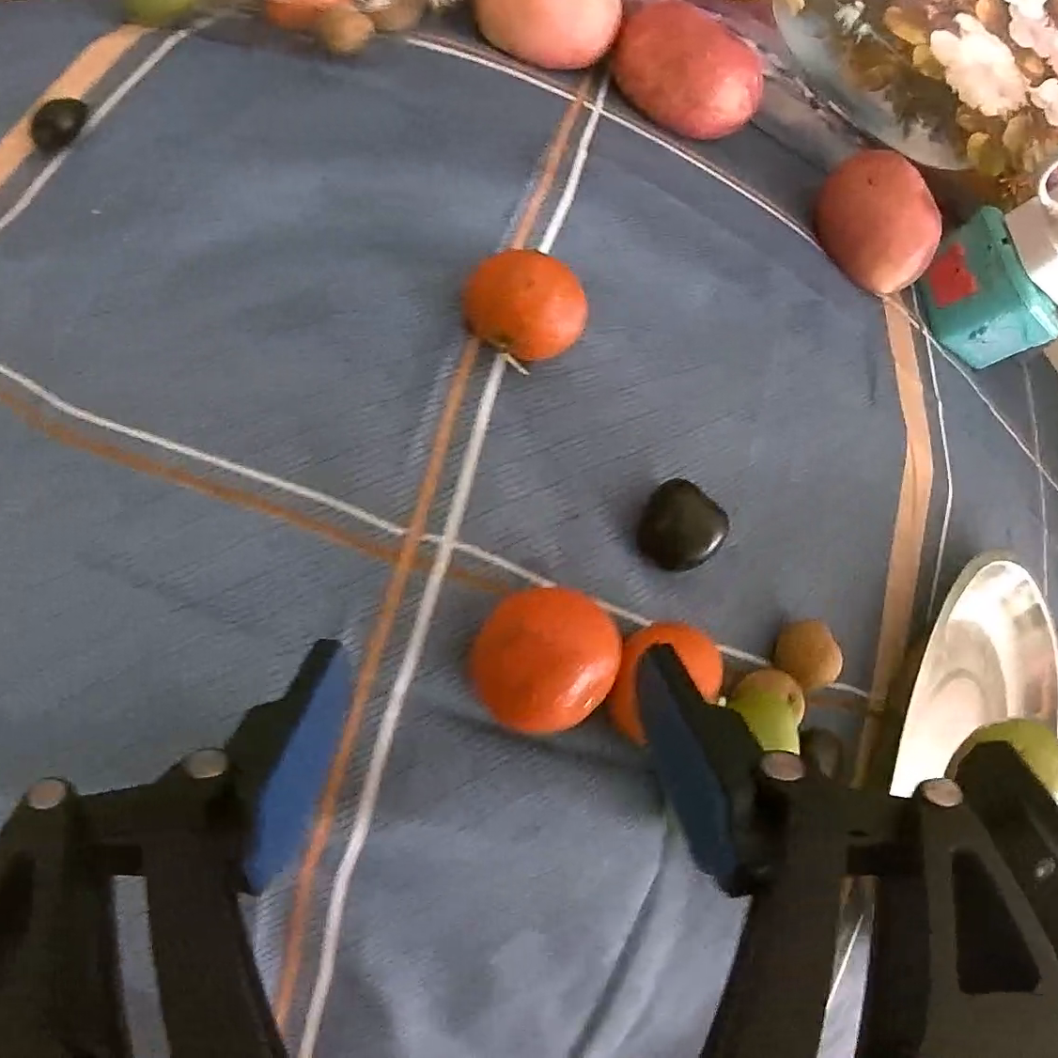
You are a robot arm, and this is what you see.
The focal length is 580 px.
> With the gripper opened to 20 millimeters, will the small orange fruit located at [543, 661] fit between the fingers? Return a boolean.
False
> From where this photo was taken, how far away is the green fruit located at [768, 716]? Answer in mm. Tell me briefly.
From the viewpoint of this photo, the green fruit located at [768, 716] is 143 millimeters away.
